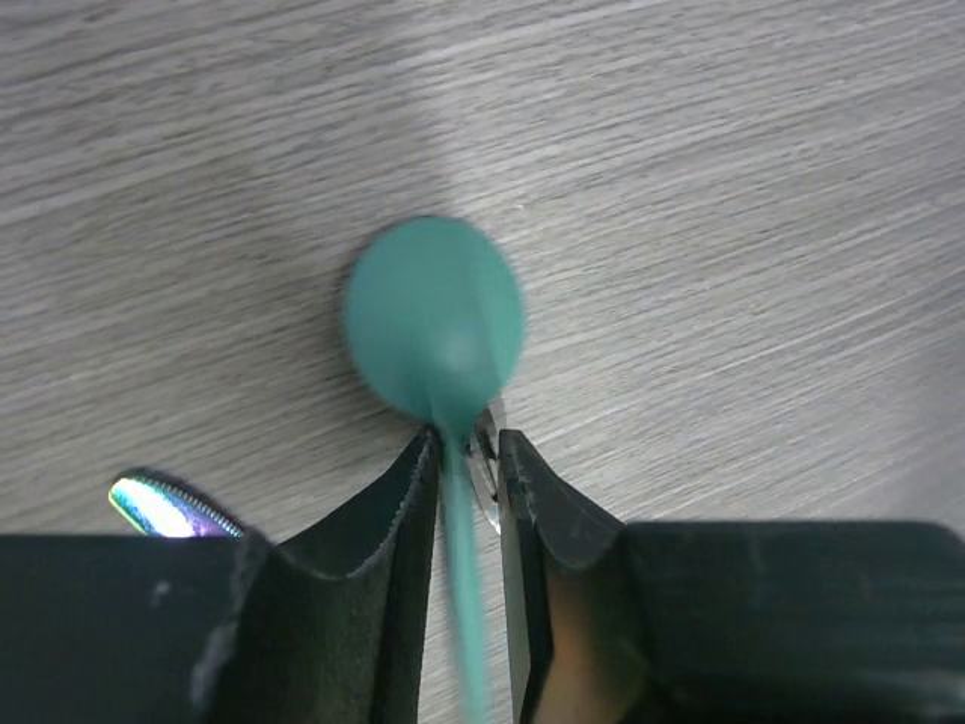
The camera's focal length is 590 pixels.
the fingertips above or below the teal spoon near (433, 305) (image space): Below.
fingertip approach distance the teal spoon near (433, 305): 1 cm.
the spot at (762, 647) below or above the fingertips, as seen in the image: Below.
